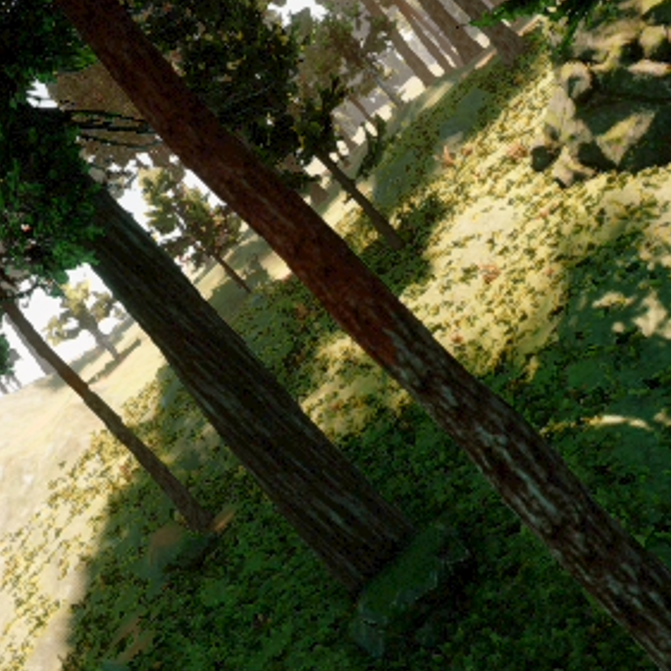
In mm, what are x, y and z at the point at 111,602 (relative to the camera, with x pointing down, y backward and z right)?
(9222, -25109, -7780)

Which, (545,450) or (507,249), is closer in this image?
(545,450)

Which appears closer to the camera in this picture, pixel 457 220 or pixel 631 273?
pixel 631 273

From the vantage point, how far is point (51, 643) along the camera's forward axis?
1012 inches

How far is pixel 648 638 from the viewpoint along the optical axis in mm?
7745

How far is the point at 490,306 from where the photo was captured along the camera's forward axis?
22.3 meters

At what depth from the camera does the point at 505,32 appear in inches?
1303

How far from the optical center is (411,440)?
2046cm

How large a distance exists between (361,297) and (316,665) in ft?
36.6

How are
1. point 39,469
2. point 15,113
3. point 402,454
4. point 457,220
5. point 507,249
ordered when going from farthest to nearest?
point 39,469, point 457,220, point 507,249, point 402,454, point 15,113

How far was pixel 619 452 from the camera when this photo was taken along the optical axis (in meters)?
15.4

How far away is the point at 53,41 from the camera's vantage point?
949cm

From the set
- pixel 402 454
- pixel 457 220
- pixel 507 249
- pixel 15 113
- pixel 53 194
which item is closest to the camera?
pixel 53 194

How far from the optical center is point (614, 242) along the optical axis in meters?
19.5

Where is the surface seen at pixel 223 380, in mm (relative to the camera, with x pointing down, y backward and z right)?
(920, -15227, -2337)

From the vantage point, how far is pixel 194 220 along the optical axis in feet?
135

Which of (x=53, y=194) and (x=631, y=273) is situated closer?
(x=53, y=194)

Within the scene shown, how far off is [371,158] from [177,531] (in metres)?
14.9

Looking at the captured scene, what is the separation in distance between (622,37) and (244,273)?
98.8ft

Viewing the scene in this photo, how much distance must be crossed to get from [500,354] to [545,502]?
510 inches

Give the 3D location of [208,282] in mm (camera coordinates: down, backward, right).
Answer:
(-3615, -52197, -9001)

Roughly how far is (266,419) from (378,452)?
647 centimetres

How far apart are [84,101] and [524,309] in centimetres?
4700
